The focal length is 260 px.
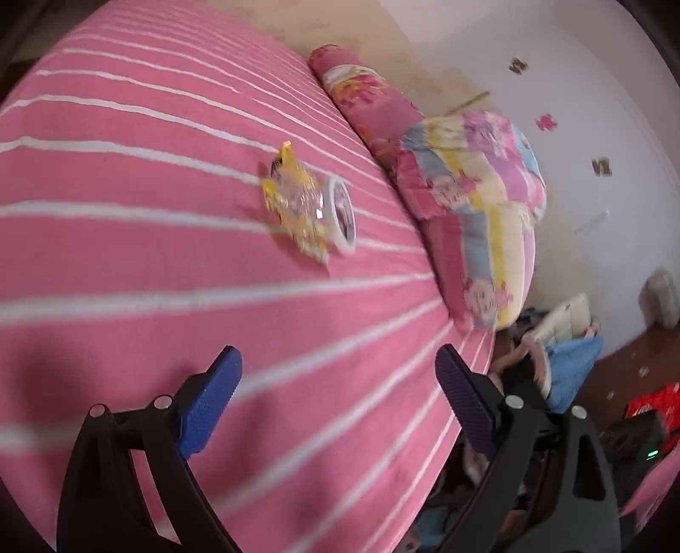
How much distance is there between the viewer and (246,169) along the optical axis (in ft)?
0.841

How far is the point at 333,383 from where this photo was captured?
225mm

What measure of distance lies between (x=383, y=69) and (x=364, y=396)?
1.977m

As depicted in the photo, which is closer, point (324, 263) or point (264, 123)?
point (324, 263)

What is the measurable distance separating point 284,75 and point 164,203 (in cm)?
59.6

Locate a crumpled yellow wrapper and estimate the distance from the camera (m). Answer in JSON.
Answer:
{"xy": [293, 204], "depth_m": 0.250}

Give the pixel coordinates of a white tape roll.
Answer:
[342,215]

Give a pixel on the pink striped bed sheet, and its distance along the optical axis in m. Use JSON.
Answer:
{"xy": [128, 298], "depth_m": 0.119}

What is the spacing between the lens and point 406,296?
43.7 centimetres

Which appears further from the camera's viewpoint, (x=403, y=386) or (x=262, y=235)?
(x=403, y=386)

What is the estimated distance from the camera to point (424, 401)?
327mm

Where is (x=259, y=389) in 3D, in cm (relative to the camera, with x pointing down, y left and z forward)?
(8.0, 5.6, 16.9)

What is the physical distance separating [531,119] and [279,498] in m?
2.226

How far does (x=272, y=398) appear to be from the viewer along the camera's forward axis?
17.3 centimetres

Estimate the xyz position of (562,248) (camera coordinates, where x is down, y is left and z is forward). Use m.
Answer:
(-0.188, -1.482, 1.249)

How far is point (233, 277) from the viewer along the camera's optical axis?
19.2cm

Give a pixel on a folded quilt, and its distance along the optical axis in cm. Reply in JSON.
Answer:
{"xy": [480, 204], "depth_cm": 53.9}

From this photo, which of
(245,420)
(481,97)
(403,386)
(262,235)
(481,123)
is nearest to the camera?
(245,420)

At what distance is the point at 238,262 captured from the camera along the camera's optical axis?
0.662 ft

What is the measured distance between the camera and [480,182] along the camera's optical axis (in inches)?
20.26

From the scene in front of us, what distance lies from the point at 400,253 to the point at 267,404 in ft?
1.344
